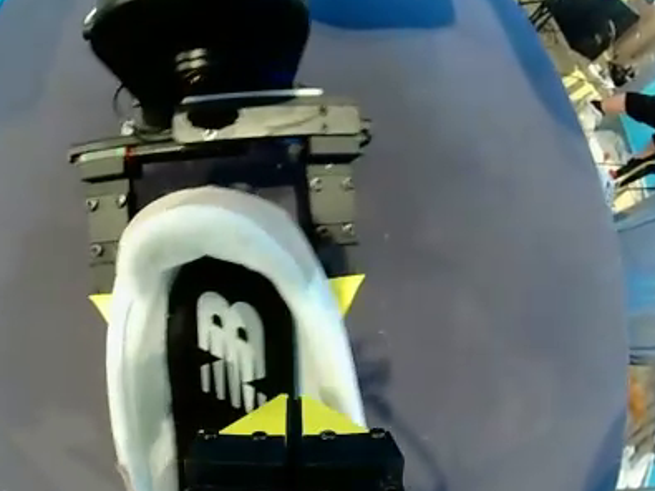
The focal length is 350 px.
Seen from the camera, the surface at (42, 465) lies at a depth of 5.4 inches.
Seen from the camera, the surface at (266, 425) lies at a depth of 3.7 inches.
Seen from the camera, the surface at (95, 453) lies at a depth of 5.9 inches.
Seen from the camera, the surface at (52, 229) lies at a depth of 6.9 inches.
Seen from the camera, the surface at (458, 120) lies at a depth of 9.6 inches.
Seen from the camera, the surface at (526, 73) lies at a depth of 11.0 inches.
